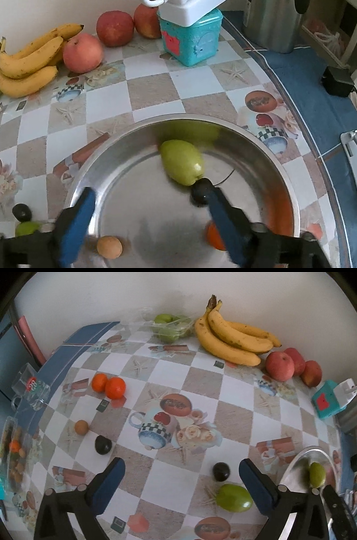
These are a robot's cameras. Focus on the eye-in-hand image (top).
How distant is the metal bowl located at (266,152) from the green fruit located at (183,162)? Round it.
about 9 cm
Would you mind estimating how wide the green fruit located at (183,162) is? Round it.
about 4 cm
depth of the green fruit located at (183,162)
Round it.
about 18 cm
